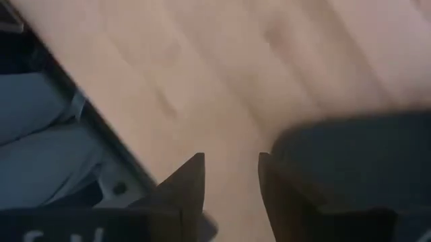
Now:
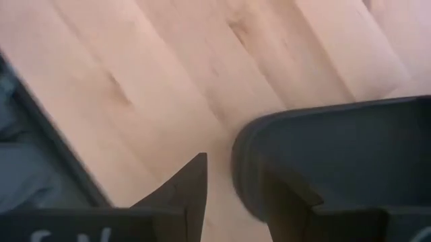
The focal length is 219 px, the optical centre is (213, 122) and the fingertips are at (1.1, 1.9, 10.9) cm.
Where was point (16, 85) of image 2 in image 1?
[84, 103]
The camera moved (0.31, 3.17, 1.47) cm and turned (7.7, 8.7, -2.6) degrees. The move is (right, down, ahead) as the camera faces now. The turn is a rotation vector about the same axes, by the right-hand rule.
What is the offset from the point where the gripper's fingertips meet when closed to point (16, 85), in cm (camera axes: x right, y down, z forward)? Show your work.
Match in image 1: (84, 103)
Lens distortion: small
Corrected for the turn = (84, 103) rotated by (-7.7, -8.7, 2.6) degrees = (36, 125)
Disparity in y = 125 - 85 = 40 px
Pixels from centre = 125 - 122 = 3 px
Depth = (focal length * move down - pixels from centre * move ahead) / disparity = (219 * 3.17 - 3 * 1.47) / 40 = (694.23 - 4.41) / 40 = 689.82 / 40 = 17.2 cm
Right of the camera ≈ -15.7 cm
Down from the camera ≈ -3.0 cm
From the fingertips = (right, down, depth) - fingertips = (-15.7, -3.0, 17.2) - (1.1, 1.9, 10.9) = (-16.8, -4.9, 6.3) cm
Between the fingers? no
